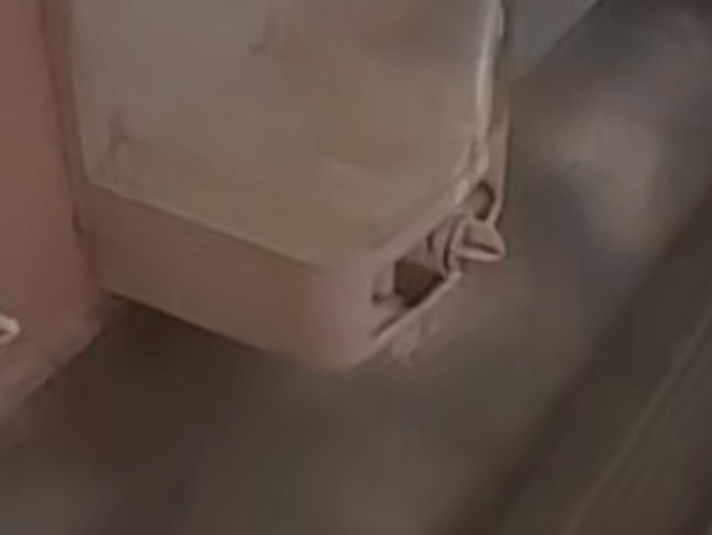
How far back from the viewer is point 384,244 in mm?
455

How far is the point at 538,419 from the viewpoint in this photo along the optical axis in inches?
43.24

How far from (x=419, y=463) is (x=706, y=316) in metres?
0.235

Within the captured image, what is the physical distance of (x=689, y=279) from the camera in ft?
3.670

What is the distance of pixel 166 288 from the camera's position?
468 mm

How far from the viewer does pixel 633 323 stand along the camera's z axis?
3.703 ft

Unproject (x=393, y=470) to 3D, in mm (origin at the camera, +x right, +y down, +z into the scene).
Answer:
(24, 130, 1048)

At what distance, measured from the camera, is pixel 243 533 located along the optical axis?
39.39 inches

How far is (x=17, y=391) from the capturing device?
48.7 cm

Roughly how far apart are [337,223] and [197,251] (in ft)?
0.133

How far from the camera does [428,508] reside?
3.452 ft

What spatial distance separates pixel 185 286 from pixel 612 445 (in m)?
0.692

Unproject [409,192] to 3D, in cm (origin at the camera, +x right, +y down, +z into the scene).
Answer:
(1.5, -2.2, 46.5)

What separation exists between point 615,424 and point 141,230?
70.5 cm

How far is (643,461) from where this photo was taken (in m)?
1.118

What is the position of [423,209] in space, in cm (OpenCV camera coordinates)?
(1.9, -1.7, 46.5)

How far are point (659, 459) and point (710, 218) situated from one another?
0.554ft
